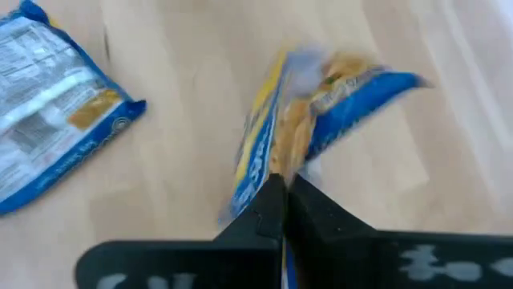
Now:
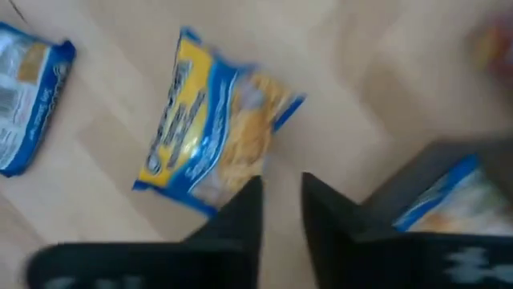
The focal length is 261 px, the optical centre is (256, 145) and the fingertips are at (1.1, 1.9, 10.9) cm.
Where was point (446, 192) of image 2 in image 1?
out of view
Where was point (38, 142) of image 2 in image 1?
[45, 192]
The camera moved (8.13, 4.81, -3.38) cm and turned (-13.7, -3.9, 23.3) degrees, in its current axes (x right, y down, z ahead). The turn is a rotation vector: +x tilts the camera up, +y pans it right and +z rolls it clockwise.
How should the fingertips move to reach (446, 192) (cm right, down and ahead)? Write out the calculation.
In image 1: out of view, so can't triangulate
Depth by eye: about 17.9 cm
Right of the camera: about 13.2 cm
Down from the camera: about 3.2 cm
From the fingertips = (right, down, depth) - fingertips = (13.2, 3.2, 17.9) - (1.1, 1.9, 10.9) = (12.1, 1.3, 7.0) cm
Between the fingers? no
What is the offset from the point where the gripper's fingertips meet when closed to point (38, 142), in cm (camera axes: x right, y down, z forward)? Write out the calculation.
In image 1: (45, 192)
Lens distortion: small
With the camera's turn undone = (45, 192) rotated by (13.7, 3.9, -23.3) degrees = (102, 199)
Shift in x = 102 - 38 = 64 px
Pixels from centre = 102 - 256 = -154 px
Depth = (focal length * move right - pixels from centre * move ahead) / shift = (261 * 8.13 - (-154) * (-3.38)) / 64 = (2121.93 - 520.52) / 64 = 1601.41 / 64 = 25.0 cm
Right of the camera: about -21.2 cm
Down from the camera: about -0.3 cm
From the fingertips = (right, down, depth) - fingertips = (-21.2, -0.3, 25.0) - (1.1, 1.9, 10.9) = (-22.3, -2.2, 14.1) cm
Between the fingers? no
